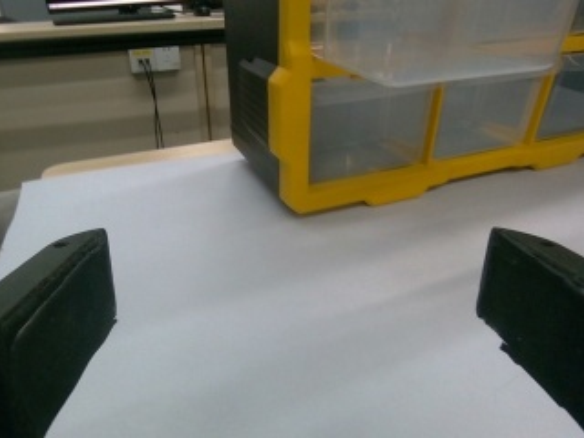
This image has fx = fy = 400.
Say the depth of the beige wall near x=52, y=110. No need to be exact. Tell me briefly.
About 1.23 m from the camera.
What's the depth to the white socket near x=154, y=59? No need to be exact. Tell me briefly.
Somewhere near 1.26 m.
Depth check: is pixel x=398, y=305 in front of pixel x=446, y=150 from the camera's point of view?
Yep
